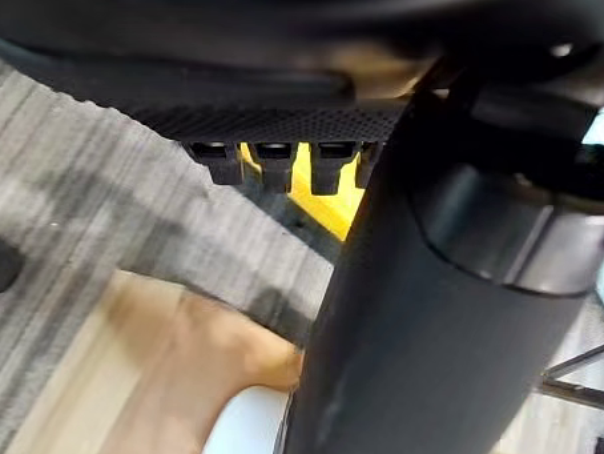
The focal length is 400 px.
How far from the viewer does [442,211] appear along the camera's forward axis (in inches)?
2.53

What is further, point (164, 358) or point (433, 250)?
point (164, 358)

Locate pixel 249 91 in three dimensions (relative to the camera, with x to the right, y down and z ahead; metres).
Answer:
(-0.008, -0.022, 0.064)

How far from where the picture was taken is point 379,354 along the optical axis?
0.249 ft

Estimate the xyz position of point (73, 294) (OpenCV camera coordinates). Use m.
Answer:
(-0.271, 0.080, 0.483)

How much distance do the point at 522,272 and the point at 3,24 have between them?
0.083m

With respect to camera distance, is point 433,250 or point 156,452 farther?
point 156,452

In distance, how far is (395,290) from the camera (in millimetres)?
72

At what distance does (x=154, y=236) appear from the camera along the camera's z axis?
1.758 feet

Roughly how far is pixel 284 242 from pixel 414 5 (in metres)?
0.616

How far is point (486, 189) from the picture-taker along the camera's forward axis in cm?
6.1

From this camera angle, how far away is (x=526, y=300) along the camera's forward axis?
0.218 ft

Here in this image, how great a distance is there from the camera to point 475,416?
0.077m

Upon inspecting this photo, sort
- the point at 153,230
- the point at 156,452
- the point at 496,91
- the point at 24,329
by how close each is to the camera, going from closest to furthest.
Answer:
the point at 496,91 → the point at 156,452 → the point at 24,329 → the point at 153,230

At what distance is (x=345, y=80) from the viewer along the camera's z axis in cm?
6.0

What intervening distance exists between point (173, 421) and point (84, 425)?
3.08 inches

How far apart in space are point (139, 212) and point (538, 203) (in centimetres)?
52.9

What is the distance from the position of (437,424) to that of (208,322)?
32.3 centimetres

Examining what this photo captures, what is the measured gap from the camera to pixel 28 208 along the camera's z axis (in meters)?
0.462

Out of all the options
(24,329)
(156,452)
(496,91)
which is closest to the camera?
(496,91)

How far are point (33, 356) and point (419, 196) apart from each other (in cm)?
53.1

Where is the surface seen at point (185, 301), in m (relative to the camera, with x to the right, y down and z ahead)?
(-0.105, 0.067, 0.367)

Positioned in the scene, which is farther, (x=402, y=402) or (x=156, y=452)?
(x=156, y=452)
